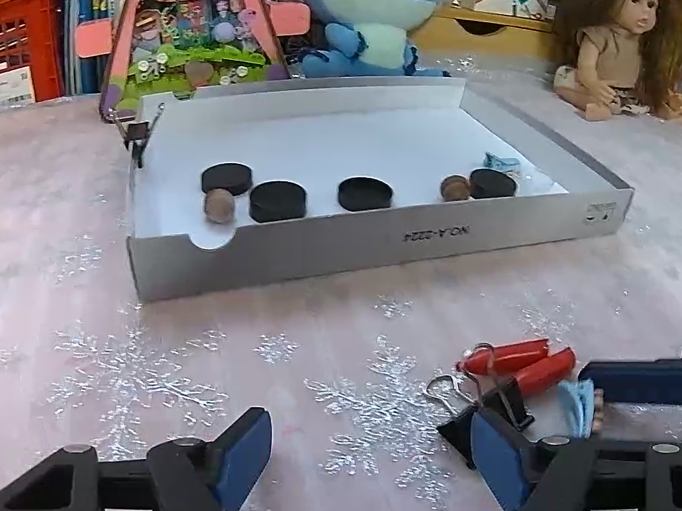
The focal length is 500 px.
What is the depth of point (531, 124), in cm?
38.5
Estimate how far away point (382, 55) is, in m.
0.46
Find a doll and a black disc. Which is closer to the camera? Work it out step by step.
Doll: pixel (619, 12), depth ~ 50.3 cm
Black disc: pixel (361, 192), depth ~ 30.2 cm
Depths: 30.2 < 50.3
Closer to the camera: black disc
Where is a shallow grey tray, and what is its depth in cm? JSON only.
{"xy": [409, 134], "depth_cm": 40.2}
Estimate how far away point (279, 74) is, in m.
0.44
